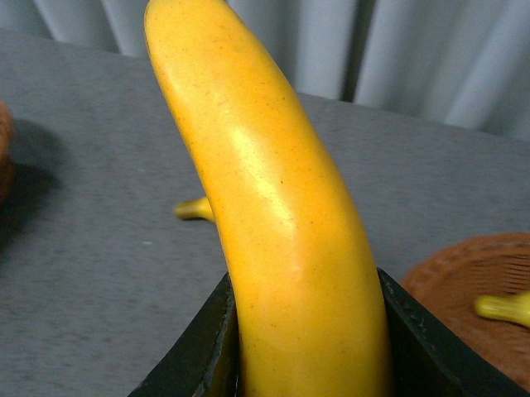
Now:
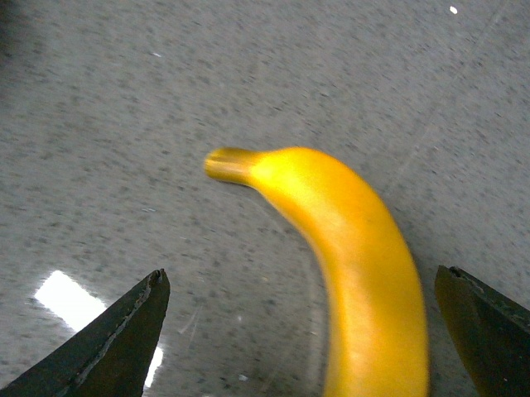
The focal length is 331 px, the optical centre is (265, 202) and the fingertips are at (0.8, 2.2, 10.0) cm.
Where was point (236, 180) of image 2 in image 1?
[192, 215]
